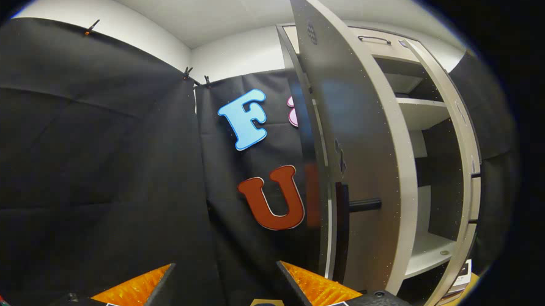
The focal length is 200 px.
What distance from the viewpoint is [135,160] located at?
57.9cm

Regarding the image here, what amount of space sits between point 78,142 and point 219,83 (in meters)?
0.897

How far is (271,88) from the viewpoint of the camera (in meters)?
1.074

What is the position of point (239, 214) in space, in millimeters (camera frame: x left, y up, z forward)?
(164, -358, 952)

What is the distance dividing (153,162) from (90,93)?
0.409m

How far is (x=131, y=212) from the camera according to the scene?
507mm

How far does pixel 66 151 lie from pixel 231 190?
2.596 ft

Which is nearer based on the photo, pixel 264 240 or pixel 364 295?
pixel 364 295

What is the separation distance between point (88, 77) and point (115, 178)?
0.428m

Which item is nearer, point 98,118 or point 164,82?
point 98,118

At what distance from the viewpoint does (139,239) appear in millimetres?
503

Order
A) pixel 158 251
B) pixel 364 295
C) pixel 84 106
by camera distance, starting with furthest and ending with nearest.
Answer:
pixel 158 251 > pixel 84 106 > pixel 364 295

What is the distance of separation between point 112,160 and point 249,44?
173.5cm

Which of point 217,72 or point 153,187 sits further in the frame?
point 217,72

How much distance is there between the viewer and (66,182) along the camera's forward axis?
0.304 metres

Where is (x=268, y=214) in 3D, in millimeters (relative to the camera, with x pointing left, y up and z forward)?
(13, -346, 928)

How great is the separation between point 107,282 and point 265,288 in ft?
2.826

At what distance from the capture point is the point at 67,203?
29.4cm

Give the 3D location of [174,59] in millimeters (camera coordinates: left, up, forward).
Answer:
(835, 1044, 1475)

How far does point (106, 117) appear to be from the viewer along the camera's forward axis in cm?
47.7

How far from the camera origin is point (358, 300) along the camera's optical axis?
68mm

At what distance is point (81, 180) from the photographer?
35.8cm

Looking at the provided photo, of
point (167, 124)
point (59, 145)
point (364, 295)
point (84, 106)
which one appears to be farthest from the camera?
point (167, 124)
